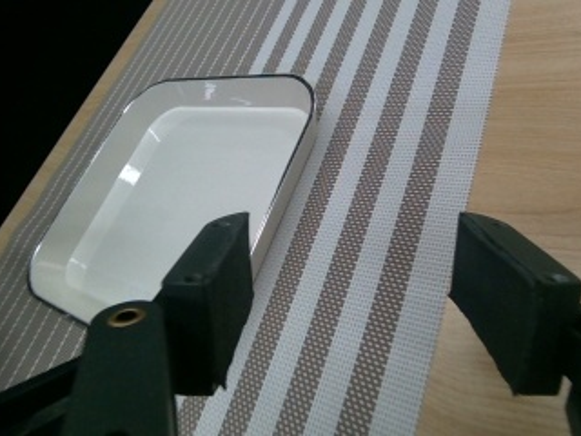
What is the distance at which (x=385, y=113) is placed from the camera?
0.617 ft

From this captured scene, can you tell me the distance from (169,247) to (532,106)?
184mm

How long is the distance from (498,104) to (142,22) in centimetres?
33.9

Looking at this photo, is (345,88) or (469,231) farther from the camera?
(345,88)

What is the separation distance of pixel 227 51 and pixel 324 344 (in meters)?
0.219

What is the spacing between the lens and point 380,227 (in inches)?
6.35

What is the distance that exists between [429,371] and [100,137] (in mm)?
285

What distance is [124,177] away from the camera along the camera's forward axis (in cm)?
26.5

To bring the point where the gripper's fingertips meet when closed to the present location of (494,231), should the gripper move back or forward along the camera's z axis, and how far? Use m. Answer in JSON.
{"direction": "back", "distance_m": 0.028}

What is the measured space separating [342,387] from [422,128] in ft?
0.376

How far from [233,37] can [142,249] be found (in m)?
0.166

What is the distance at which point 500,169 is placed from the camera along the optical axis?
148 millimetres

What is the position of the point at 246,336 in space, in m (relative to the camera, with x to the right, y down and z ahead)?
(-0.018, 0.050, 0.168)

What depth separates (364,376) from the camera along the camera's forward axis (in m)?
0.137

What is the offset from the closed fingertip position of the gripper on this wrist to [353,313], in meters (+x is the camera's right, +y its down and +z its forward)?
(0.007, 0.030, 0.039)

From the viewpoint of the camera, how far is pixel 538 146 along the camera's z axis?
145 mm

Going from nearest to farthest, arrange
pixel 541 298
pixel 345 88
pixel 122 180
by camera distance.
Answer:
1. pixel 541 298
2. pixel 345 88
3. pixel 122 180

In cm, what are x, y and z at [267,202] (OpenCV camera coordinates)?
(-1.1, -0.8, 19.7)

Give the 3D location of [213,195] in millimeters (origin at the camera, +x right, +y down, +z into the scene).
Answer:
(-41, -12, 218)

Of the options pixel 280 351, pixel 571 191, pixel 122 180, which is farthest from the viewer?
pixel 122 180

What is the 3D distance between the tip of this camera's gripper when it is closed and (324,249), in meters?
0.058

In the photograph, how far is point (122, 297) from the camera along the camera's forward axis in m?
0.214

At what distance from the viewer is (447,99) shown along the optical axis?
0.175 metres

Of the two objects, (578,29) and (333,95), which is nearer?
(578,29)

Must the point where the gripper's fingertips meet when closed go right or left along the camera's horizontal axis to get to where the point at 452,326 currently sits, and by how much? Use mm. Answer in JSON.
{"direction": "right", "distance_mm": 38}

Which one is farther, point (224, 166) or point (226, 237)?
point (224, 166)

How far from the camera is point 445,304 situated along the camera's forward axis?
13.5 centimetres
